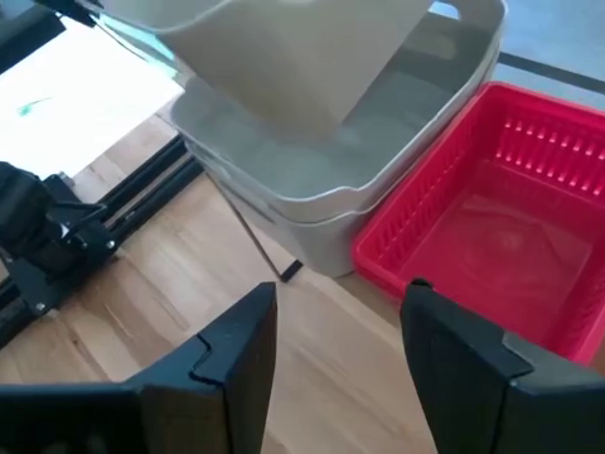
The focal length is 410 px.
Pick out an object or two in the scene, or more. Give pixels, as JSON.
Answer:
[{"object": "red basket", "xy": [523, 215]}]

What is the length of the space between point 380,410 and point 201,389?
0.36m

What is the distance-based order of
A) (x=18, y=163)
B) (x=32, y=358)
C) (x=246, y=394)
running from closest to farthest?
(x=246, y=394)
(x=32, y=358)
(x=18, y=163)

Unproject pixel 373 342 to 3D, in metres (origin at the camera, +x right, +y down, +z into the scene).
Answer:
(0.071, 0.115, 0.406)

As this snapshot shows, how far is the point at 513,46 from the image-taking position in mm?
1811

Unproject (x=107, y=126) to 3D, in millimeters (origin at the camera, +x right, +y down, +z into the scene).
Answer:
(-335, -172, 699)

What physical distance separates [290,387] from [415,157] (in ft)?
0.87

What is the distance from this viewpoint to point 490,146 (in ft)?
0.96

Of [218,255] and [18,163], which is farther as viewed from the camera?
[18,163]

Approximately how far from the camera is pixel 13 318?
493 millimetres

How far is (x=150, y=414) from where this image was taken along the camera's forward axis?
3.5cm

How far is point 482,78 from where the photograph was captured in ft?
0.88

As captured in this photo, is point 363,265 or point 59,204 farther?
point 59,204

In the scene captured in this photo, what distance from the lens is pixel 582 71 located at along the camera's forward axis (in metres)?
1.64

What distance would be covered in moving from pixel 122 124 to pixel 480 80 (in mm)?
607

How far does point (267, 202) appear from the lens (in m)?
0.22

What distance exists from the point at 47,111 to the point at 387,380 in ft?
2.52

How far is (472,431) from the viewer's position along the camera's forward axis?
0.232 ft
